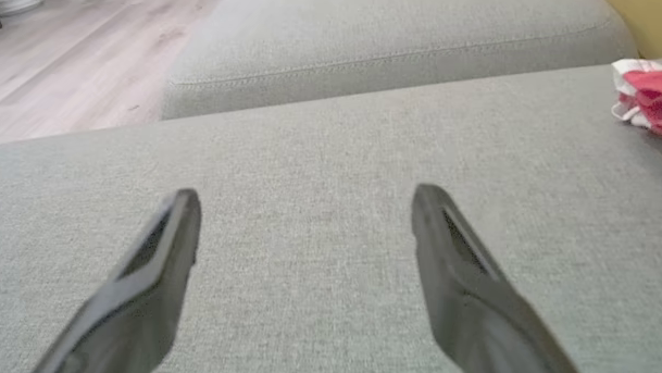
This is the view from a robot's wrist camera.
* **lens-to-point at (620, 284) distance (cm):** 21.0
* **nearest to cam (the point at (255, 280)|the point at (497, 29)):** point at (255, 280)
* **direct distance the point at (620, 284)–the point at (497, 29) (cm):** 42.6
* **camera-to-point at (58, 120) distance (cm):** 149.1
